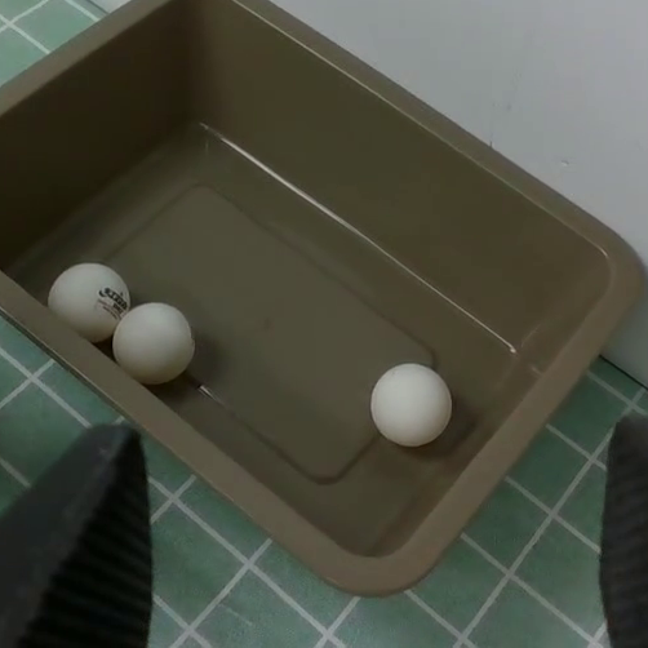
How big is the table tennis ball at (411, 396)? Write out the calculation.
Real span ≈ 4.0 cm
Edge pixels: (411, 363), (411, 445)
Span in pixels = 445 - 363 = 82 px
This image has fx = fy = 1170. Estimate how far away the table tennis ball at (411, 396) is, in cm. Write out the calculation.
Depth = focal length · real span / span in pixels = 1170 · 4.0 / 82 = 57.1 cm
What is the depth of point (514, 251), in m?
0.599
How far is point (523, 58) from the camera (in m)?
0.547
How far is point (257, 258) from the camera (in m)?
0.644
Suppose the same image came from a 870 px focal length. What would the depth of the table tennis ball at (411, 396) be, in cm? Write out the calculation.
Depth = focal length · real span / span in pixels = 870 · 4.0 / 82 = 42.4 cm
